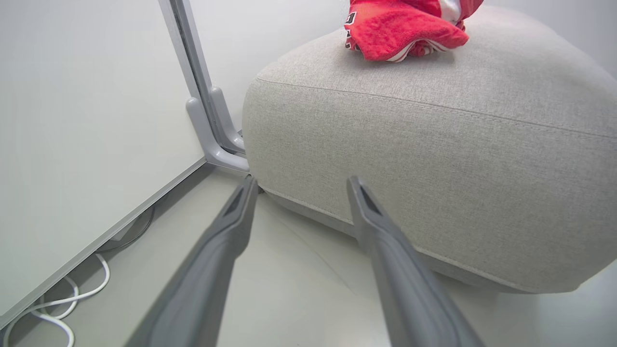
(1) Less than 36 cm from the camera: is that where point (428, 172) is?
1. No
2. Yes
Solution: 2
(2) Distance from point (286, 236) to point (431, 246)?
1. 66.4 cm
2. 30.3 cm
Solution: 2
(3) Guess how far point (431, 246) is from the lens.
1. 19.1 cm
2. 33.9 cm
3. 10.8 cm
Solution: 2
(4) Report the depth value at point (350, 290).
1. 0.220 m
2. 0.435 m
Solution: 2
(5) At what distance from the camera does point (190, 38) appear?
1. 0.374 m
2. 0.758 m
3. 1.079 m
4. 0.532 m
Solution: 4
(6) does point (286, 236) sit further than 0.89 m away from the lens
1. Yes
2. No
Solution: 2
